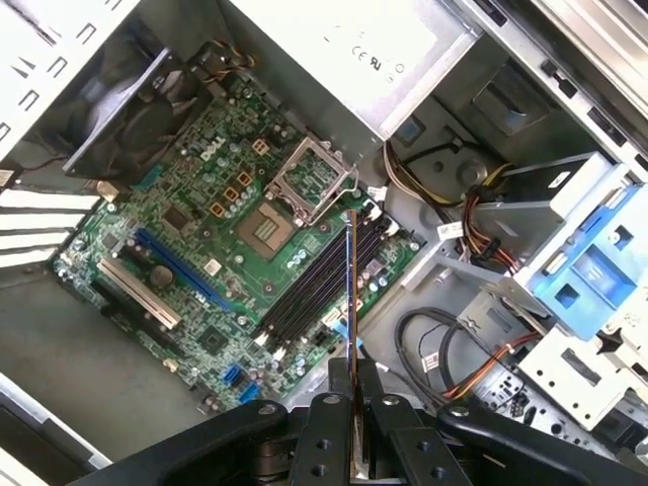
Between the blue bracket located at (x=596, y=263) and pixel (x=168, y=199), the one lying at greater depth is pixel (x=168, y=199).
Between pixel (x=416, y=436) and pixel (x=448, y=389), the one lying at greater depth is pixel (x=448, y=389).
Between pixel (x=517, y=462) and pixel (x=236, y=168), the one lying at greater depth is pixel (x=236, y=168).
